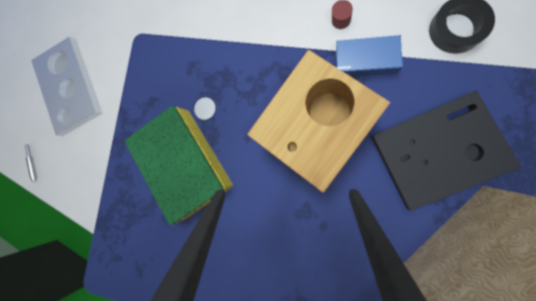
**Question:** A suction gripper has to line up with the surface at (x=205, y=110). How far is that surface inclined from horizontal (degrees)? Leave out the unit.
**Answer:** 0

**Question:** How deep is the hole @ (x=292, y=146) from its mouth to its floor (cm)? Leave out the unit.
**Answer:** 1.4

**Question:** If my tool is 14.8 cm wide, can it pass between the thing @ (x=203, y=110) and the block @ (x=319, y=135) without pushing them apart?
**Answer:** no

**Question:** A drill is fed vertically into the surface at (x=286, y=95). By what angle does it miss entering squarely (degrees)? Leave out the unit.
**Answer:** 0

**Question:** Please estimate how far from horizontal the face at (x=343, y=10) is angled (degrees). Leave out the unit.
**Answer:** 0

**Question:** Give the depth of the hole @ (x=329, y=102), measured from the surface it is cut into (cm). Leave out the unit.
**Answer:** 5.3

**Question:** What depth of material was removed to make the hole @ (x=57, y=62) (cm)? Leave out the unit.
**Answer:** 0.9

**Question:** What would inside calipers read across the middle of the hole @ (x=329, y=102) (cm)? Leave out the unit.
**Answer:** 3.9

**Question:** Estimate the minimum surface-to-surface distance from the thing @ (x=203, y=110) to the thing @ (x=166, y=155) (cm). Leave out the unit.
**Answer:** 0.5

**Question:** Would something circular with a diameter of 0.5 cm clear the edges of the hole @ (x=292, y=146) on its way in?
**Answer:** yes

